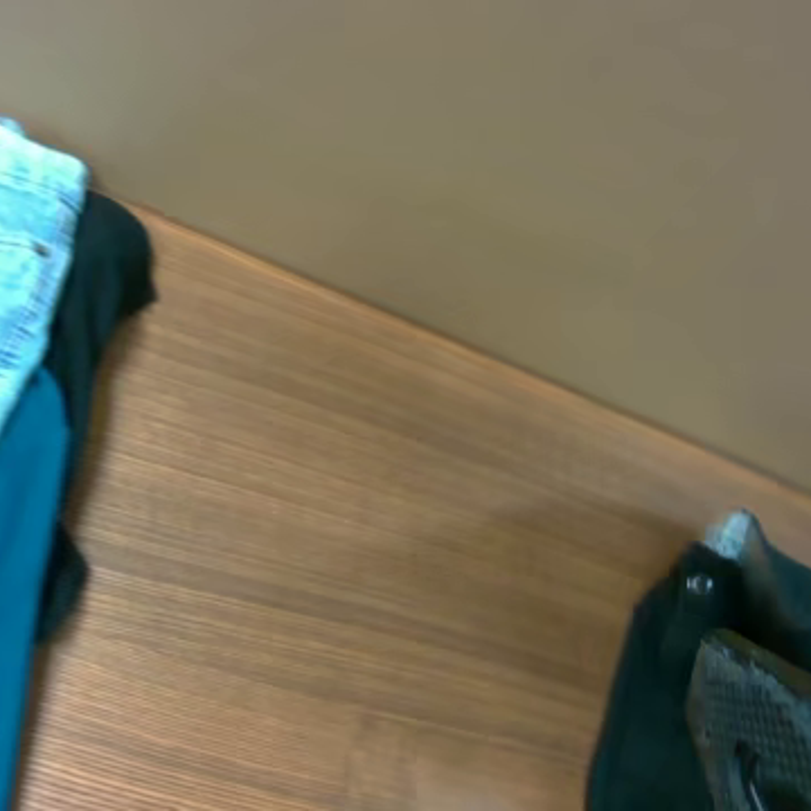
Say the depth of the black fabric near (107, 293).

437 millimeters

Gripper needs to go left or right to reach the black fabric near (107, 293)?

left

